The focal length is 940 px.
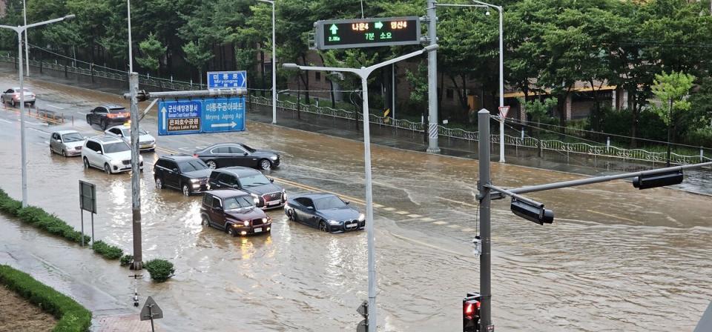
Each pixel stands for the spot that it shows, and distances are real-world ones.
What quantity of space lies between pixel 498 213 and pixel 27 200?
21.2 metres

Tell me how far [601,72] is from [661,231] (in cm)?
1903

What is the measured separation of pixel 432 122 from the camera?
181 feet

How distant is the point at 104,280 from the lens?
3044cm

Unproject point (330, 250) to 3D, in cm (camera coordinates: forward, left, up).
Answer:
(3356, 91, -303)

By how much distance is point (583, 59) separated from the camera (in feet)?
175

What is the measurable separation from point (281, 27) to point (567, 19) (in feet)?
76.9

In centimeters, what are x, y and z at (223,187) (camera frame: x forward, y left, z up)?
(4141, 583, -96)

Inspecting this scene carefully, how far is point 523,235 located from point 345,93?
42429 mm

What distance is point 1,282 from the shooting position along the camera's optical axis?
2967 cm

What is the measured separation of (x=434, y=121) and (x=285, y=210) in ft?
60.5

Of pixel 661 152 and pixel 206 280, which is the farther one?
pixel 661 152

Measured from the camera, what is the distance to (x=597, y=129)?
57281 millimetres

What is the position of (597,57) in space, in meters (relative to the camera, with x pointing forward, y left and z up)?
(53.81, -13.81, 6.21)

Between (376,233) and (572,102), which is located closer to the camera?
(376,233)

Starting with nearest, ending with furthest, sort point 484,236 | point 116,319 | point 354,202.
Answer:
1. point 484,236
2. point 116,319
3. point 354,202

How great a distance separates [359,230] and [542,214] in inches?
728

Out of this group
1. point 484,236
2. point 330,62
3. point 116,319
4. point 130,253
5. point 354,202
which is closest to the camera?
point 484,236

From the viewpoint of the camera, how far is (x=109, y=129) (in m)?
55.8

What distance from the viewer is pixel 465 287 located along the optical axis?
2880 cm

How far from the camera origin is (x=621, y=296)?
2739cm

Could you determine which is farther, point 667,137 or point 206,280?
point 667,137

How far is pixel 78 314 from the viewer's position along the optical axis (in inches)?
985
